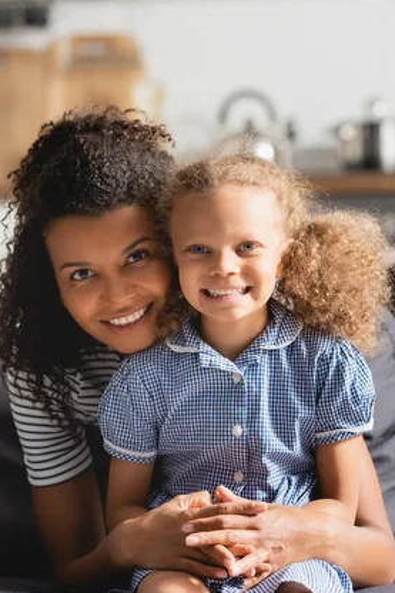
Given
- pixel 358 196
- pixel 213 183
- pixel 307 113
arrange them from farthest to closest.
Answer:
pixel 307 113 → pixel 358 196 → pixel 213 183

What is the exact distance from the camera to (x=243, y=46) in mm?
4563

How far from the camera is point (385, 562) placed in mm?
1632

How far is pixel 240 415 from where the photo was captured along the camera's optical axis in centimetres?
158

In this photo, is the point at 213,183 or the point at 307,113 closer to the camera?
the point at 213,183

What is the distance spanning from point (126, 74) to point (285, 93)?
62cm

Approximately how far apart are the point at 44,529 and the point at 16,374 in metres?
0.23

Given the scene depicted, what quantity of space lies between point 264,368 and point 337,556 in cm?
26

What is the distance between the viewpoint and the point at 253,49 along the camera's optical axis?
456 centimetres

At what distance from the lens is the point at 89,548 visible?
1761 mm

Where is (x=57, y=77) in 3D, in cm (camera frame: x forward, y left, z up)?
(448, 53, 83)

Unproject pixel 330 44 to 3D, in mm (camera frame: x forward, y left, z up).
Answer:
(4564, -509, 965)

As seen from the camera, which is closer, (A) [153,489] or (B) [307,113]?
(A) [153,489]

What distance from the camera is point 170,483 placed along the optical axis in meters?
1.63

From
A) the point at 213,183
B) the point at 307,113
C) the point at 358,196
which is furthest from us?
the point at 307,113

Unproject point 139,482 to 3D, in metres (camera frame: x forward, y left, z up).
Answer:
(1.63, 0.08, -0.25)

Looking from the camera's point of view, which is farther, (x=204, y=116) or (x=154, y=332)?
(x=204, y=116)

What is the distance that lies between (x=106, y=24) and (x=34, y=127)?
50 cm

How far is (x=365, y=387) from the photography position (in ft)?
5.23

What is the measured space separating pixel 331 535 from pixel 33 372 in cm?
50

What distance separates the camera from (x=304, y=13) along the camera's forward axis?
179 inches

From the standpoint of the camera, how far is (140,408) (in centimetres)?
161

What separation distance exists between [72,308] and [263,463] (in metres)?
0.34
